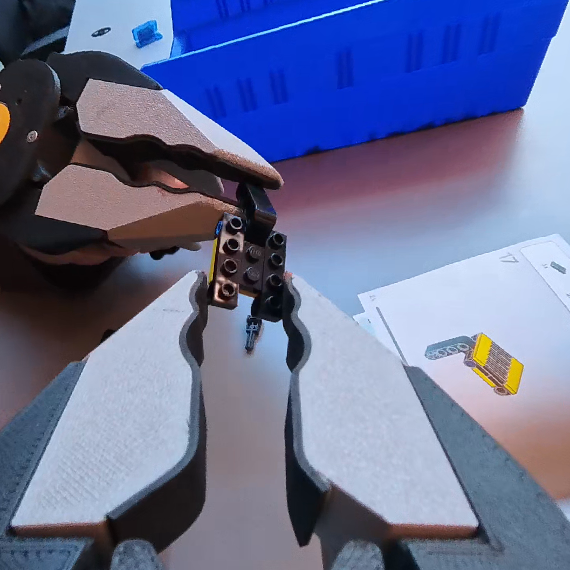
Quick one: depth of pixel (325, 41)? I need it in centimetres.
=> Estimated at 29.9 centimetres.
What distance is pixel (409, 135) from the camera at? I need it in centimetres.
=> That's 36.7 centimetres.
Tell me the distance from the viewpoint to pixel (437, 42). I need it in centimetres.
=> Close to 31.0 centimetres.
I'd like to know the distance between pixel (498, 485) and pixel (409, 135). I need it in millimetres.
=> They're about 337 millimetres apart.
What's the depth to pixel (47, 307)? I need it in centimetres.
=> Close to 30.9 centimetres.
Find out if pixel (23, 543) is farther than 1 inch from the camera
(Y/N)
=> Y
